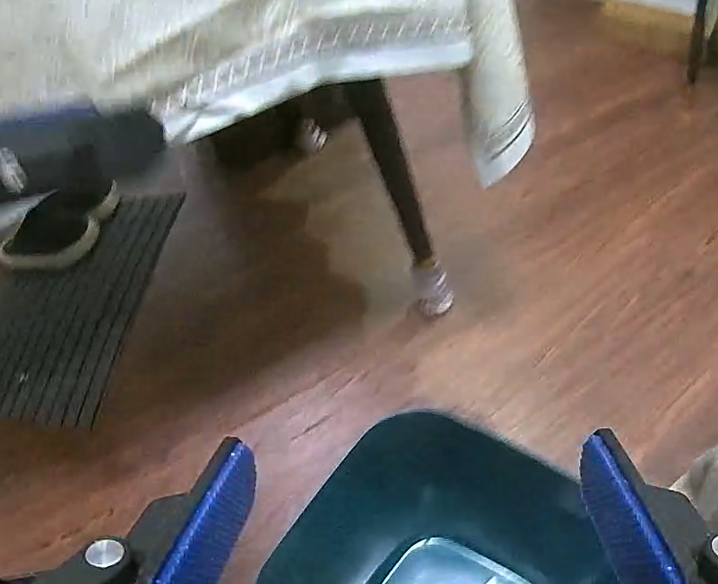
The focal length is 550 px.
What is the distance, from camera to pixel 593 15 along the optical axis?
5.313 ft

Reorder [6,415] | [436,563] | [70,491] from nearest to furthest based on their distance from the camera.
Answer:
[436,563], [70,491], [6,415]

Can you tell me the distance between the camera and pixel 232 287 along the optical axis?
93.0 centimetres

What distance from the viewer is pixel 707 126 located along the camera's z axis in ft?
3.598

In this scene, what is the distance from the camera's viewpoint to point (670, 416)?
649 millimetres

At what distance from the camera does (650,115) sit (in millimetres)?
1144

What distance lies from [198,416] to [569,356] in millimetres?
543

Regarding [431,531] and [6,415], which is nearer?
[431,531]

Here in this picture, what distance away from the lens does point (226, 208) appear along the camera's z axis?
3.554 ft

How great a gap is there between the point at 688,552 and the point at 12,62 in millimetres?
447

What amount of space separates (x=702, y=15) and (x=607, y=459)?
4.444 ft

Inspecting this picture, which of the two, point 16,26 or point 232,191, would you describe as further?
point 232,191

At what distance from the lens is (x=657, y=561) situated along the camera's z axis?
0.070m

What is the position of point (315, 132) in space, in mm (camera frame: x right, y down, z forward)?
(-97, -344, 1159)

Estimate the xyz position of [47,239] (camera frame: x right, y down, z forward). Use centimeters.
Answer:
(-66.2, -11.0, 103.0)

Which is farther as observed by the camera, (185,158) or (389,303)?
(185,158)

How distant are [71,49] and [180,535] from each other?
0.366 m

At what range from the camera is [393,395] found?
74.7 centimetres

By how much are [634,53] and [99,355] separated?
1590 millimetres

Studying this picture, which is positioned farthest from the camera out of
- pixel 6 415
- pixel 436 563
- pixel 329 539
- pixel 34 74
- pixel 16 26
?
pixel 6 415

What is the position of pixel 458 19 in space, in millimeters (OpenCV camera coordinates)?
(80, -234, 425)

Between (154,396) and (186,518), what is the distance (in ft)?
2.536

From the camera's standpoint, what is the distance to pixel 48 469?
728 mm
